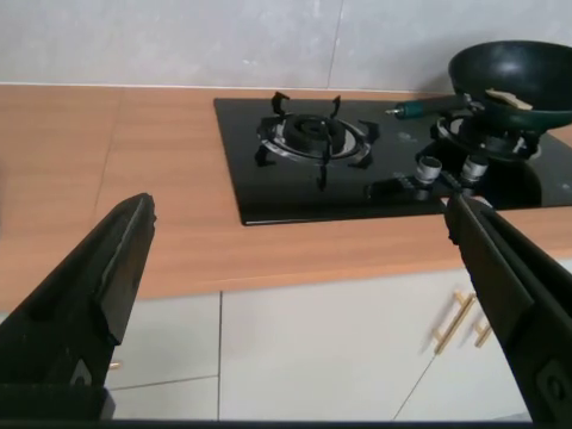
Can you tell me which is farther away, the point at <513, 29> or the point at <287, 299>?
(A) the point at <513, 29> (B) the point at <287, 299>
A
Tell me if the point at <192, 349> is nearer to the camera than 120 cm.
(A) Yes (B) No
A
From this vantage point, how far off is the point at <259, 360>?
(A) 127.8 cm (B) 65.6 cm
B
I want to know how far the point at <259, 35> is from the camera.
(A) 127.7 cm (B) 85.8 cm
B
How far from the camera would you say the point at <533, 207> is?
(A) 41.9 cm (B) 61.7 cm (C) 90.9 cm
B
What's the depth of the point at <68, 212> in this frame?
(A) 49.3 cm (B) 25.4 cm (C) 13.0 cm
A
